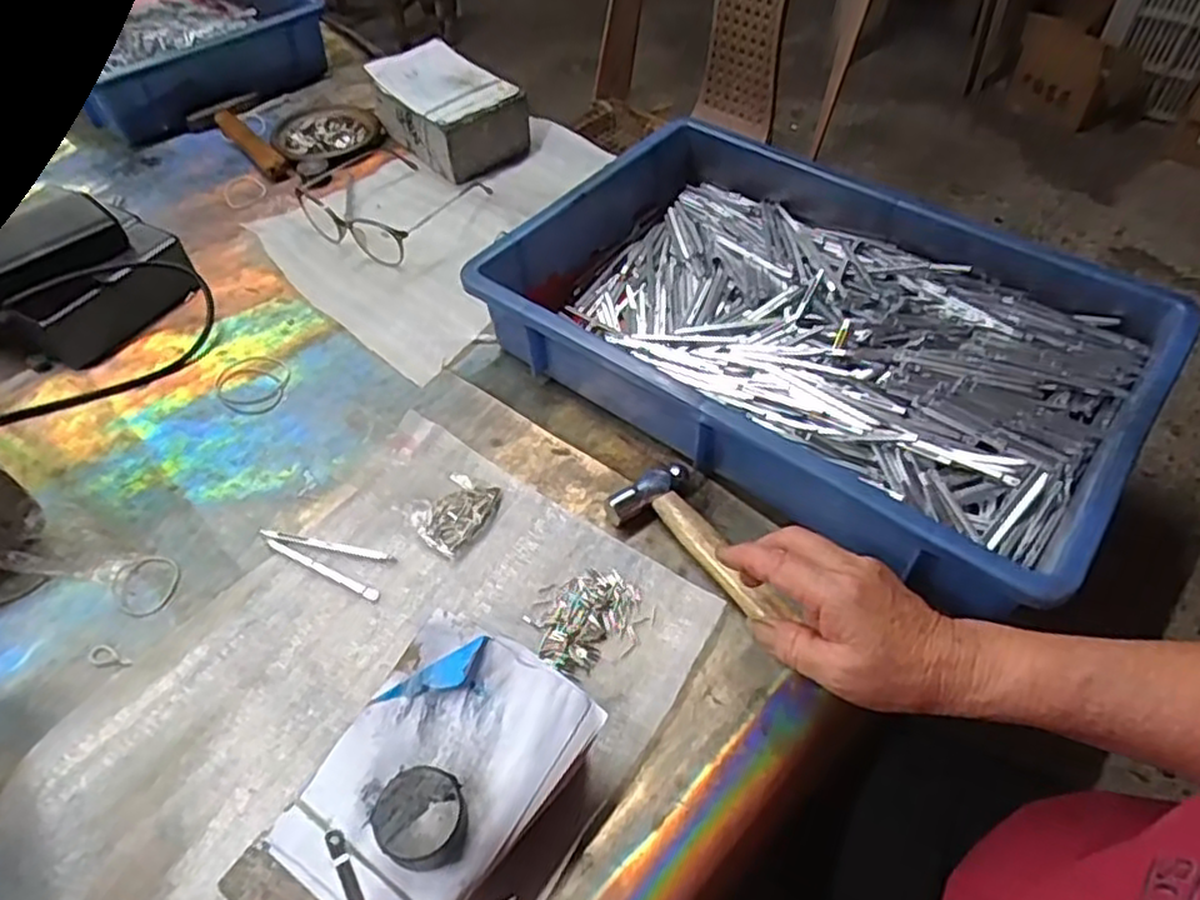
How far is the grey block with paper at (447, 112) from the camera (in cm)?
78.0
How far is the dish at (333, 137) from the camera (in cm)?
80.9
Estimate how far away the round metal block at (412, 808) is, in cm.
33.1
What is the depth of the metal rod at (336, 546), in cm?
48.4
